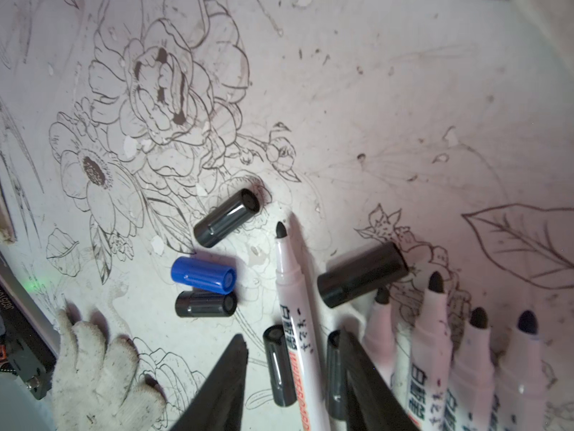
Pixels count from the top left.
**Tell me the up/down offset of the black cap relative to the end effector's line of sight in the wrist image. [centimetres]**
3.1 centimeters down.

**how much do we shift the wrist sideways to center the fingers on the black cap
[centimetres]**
Approximately 0.7 centimeters left.

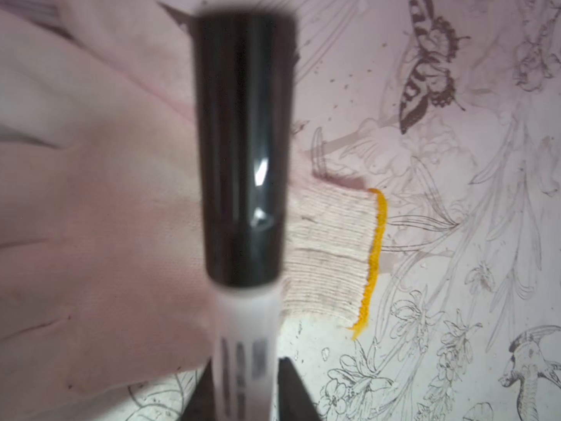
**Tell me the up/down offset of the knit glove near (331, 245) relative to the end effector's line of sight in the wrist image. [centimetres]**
2.3 centimeters up.

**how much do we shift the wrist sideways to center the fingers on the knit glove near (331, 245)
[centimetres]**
Approximately 3.8 centimeters right.

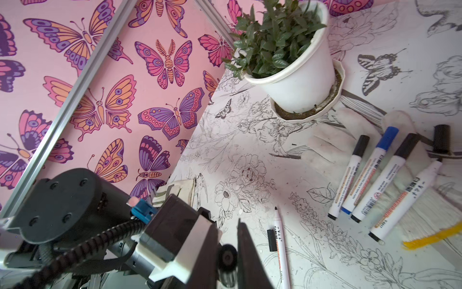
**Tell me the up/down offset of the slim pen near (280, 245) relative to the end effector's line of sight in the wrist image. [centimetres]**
20.1 centimeters down.

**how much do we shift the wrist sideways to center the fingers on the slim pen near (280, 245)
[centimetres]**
Approximately 9.7 centimeters right.

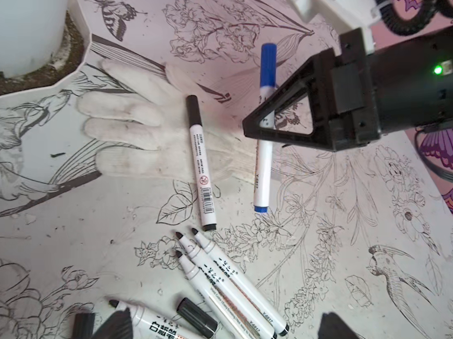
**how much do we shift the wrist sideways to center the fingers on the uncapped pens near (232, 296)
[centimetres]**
Approximately 0.4 centimeters right.

